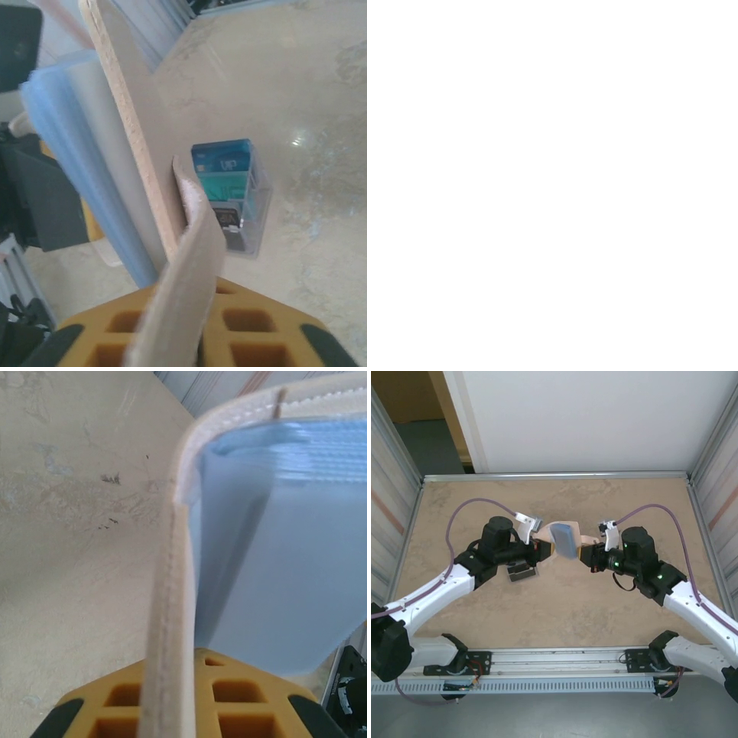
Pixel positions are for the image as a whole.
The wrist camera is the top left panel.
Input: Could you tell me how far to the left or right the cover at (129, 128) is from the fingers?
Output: Probably 16 mm to the left.
